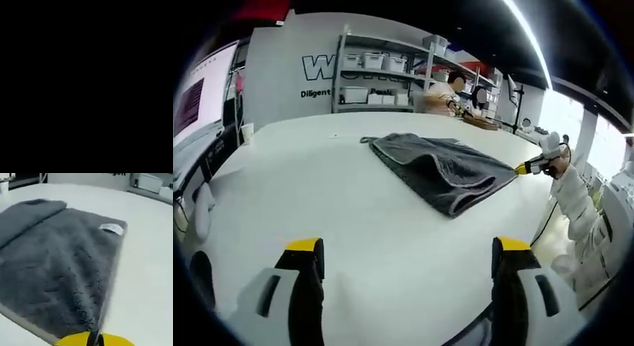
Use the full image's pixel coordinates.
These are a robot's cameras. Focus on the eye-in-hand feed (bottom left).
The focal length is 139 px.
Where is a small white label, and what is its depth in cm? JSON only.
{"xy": [112, 228], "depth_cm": 28.9}
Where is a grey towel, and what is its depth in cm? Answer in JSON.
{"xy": [44, 264], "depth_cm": 18.3}
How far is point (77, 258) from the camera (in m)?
0.198
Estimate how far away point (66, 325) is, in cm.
12.1
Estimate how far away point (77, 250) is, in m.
0.212
